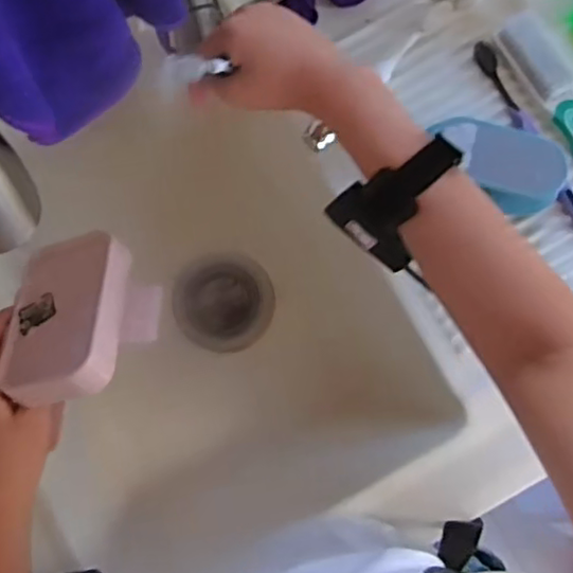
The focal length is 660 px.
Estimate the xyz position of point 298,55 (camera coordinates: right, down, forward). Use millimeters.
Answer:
(7, -152, 432)

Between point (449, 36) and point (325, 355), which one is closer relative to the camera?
point (449, 36)

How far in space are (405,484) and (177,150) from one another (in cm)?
39.4

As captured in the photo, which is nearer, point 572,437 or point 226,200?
point 572,437

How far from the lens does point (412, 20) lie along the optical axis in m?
0.58

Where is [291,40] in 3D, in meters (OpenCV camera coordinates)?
(0.003, -0.162, 0.433)

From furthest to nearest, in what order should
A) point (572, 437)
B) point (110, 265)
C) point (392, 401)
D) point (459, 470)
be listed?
point (392, 401)
point (459, 470)
point (110, 265)
point (572, 437)

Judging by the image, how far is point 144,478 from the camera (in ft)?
2.23

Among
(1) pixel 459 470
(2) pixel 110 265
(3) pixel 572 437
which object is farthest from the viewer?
(1) pixel 459 470

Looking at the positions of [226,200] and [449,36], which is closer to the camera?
[449,36]

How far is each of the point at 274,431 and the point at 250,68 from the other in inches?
16.37

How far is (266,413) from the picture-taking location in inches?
28.54

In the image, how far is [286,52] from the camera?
0.43m

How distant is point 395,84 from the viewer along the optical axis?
57.7 cm

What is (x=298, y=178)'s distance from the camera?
26.92 inches

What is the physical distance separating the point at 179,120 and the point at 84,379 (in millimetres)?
362

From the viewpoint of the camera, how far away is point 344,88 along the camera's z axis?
429mm

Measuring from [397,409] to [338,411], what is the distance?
0.06 m

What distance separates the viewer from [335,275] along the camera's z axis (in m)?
0.70

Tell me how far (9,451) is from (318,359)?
369mm

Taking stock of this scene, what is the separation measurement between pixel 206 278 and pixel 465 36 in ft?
1.14

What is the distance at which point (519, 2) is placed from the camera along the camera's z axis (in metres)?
0.58

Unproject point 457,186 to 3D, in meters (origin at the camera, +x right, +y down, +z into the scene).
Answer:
(0.103, -0.061, 0.418)
